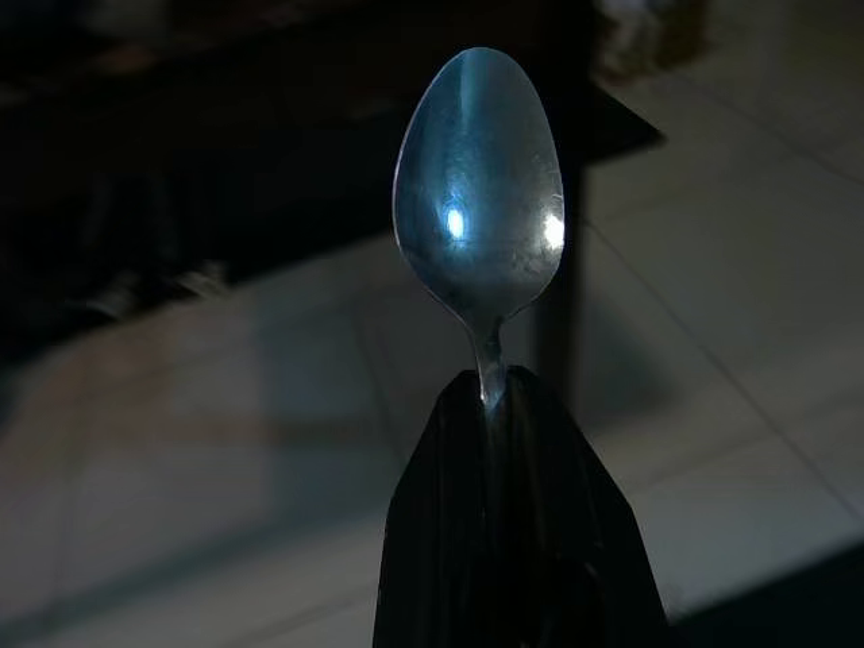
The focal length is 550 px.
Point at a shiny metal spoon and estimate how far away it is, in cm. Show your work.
Pixel: (478, 195)
Endpoints: (397, 239), (563, 239)
Size in pixels = 563 - 397 = 166 px
Physical size ~ 3.7 cm
Depth = focal length * physical size / size in pixels = 550 * 3.7 / 166 = 12.3 cm
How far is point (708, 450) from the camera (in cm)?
79.6
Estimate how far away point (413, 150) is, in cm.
12.2
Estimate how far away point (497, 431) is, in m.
0.087
